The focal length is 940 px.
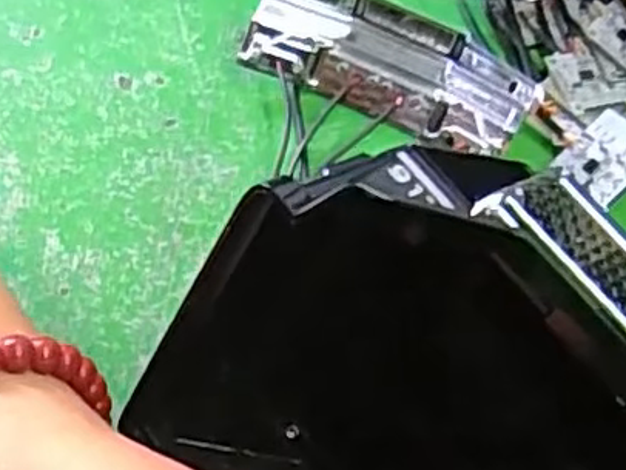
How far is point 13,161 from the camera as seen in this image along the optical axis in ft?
1.022

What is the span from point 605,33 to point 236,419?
0.653ft

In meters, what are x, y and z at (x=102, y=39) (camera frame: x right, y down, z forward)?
(-0.076, -0.071, 0.336)

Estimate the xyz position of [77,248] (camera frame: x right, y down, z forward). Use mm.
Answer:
(-76, 4, 299)

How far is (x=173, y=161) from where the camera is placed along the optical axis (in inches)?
12.45

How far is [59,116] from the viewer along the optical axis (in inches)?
12.62

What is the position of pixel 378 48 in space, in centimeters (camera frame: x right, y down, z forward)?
(2.2, -6.5, 32.9)

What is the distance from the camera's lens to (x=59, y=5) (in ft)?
1.117

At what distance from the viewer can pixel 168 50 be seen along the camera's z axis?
33.5cm

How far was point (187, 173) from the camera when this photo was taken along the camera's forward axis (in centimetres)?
31.4

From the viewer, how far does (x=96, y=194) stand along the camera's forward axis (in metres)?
0.308

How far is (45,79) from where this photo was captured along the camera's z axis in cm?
32.7

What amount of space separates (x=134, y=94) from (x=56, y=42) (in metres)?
0.037

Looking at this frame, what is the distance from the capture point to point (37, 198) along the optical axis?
0.306 metres

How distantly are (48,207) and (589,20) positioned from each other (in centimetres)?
20.2
